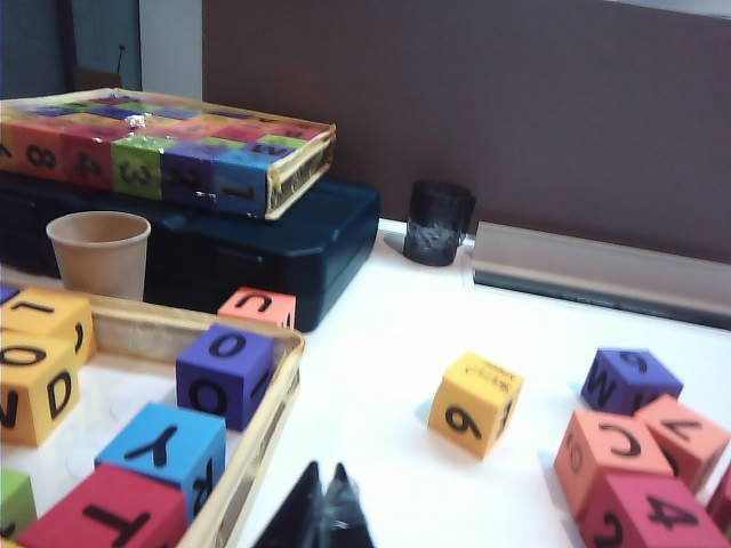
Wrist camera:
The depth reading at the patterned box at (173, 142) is 0.531 meters.
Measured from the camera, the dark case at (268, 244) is 0.461 meters away.
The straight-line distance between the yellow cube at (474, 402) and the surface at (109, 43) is 1.878 meters.
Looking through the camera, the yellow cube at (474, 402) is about 0.373 meters away.
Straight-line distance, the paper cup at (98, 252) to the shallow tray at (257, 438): 0.212 meters.
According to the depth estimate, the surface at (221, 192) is 0.500 meters from the camera.
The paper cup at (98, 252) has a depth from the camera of 0.408 meters.
